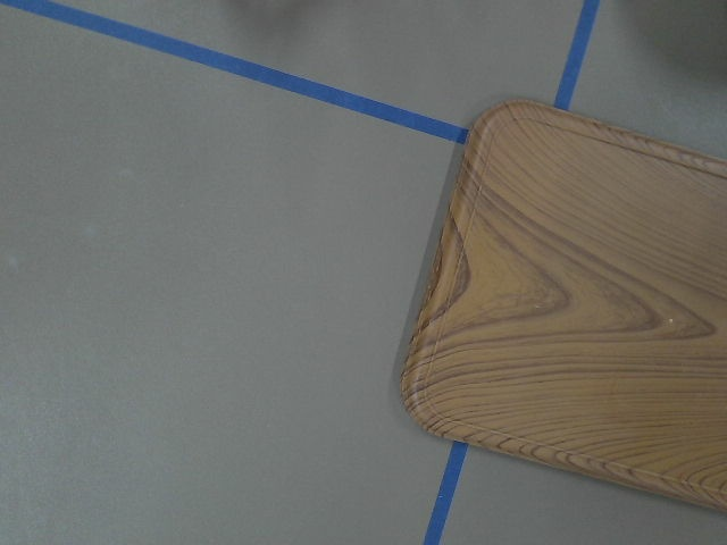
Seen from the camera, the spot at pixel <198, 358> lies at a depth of 32.2cm.
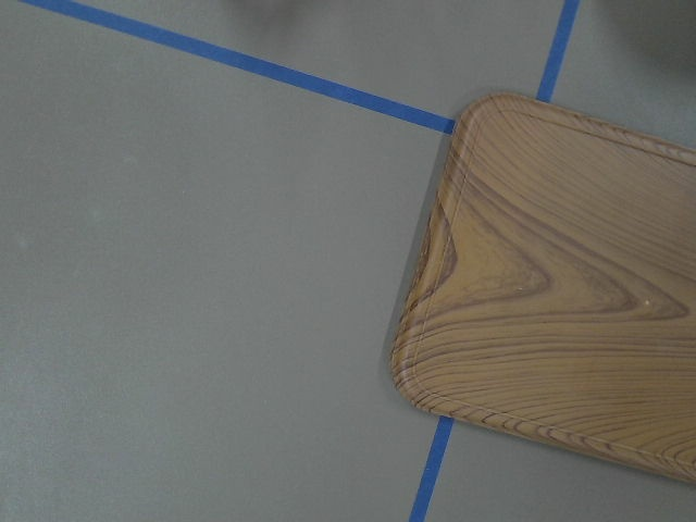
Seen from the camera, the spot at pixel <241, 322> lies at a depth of 32.7cm.
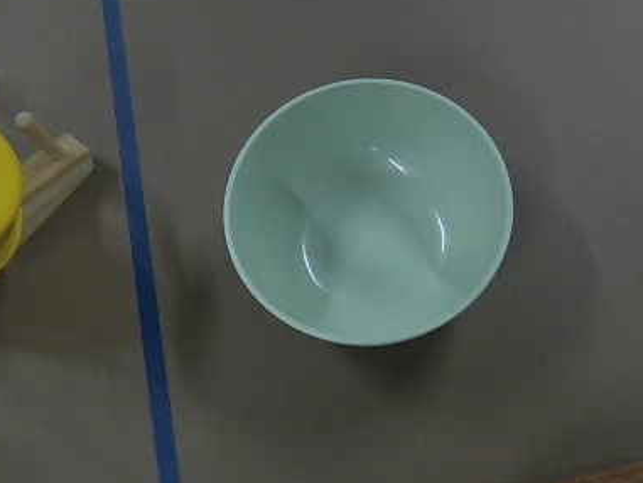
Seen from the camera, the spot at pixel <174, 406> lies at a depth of 35.5cm.
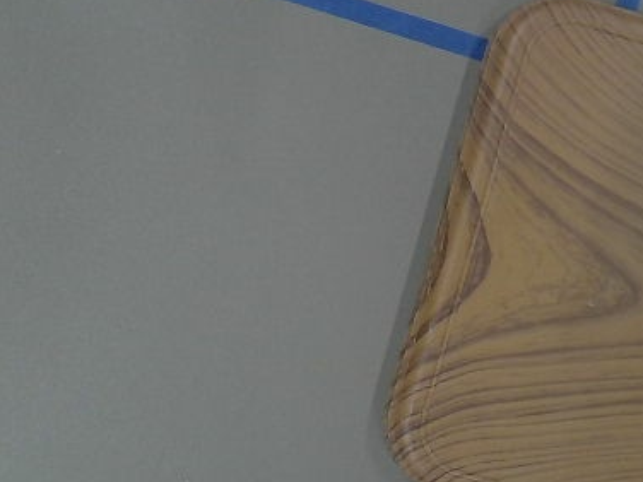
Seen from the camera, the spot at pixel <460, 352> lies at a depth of 31.9cm.
